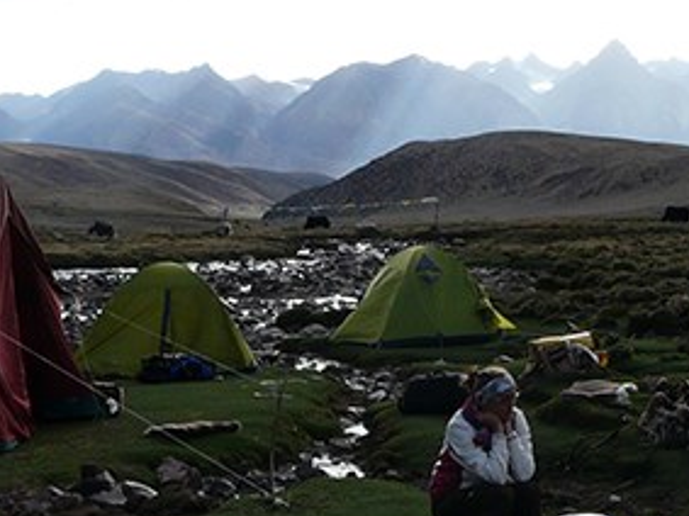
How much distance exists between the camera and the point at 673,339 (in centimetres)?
2774

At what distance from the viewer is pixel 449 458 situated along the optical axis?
1108 centimetres

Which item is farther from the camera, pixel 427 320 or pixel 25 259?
pixel 427 320

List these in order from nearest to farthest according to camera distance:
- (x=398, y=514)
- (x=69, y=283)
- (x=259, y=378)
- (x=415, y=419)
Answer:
(x=398, y=514) → (x=415, y=419) → (x=259, y=378) → (x=69, y=283)

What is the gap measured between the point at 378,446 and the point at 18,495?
529 centimetres

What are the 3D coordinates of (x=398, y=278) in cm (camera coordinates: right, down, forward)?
(117, 45, 2869)

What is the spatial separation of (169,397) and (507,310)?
14549 mm

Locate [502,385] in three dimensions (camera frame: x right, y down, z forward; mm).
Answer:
(1318, 1063, 10944)

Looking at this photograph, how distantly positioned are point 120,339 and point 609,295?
51.6 ft

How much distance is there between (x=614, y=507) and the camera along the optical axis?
575 inches

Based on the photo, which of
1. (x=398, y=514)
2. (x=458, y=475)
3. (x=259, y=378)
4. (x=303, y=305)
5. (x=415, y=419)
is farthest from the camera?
(x=303, y=305)

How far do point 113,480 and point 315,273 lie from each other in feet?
120

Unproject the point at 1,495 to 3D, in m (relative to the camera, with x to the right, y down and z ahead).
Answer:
(-4.05, 2.83, 15.98)

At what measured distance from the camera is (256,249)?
69664mm

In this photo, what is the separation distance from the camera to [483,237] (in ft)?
252

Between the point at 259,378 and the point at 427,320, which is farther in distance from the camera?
the point at 427,320

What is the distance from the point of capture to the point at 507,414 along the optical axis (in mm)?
11028

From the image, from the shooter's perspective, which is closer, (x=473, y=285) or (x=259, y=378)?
(x=259, y=378)

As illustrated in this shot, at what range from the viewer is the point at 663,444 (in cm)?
1630

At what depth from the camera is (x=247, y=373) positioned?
25.1 m

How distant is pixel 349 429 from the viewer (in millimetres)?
20776

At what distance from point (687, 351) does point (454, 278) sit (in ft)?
18.6

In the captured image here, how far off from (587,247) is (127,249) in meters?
23.5
